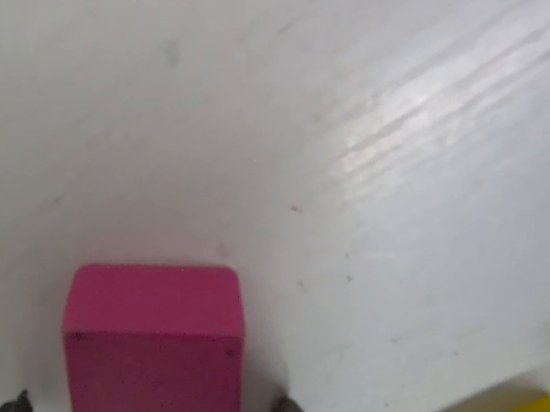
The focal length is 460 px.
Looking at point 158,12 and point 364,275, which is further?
point 364,275

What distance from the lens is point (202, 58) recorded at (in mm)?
64

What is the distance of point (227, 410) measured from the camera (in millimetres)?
80

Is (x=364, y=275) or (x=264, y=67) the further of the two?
(x=364, y=275)

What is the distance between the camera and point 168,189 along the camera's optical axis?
0.074 metres

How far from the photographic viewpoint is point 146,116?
0.220 ft

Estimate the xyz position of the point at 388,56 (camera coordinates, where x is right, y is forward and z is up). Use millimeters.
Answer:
(14, 68, 19)

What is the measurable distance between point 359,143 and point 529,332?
5.0 centimetres

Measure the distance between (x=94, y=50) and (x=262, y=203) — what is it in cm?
3.5

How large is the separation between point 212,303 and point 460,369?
0.053 m

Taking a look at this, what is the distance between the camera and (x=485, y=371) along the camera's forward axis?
10.5 centimetres

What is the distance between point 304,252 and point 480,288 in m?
0.031

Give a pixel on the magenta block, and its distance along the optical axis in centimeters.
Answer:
(153, 314), 7.3 centimeters

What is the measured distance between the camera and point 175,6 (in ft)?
0.196

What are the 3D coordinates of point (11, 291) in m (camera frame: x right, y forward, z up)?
(-0.050, 0.080, -0.016)

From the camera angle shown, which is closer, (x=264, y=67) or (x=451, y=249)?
(x=264, y=67)

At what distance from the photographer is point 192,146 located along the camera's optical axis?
71mm

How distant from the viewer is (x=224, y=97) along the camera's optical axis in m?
0.068
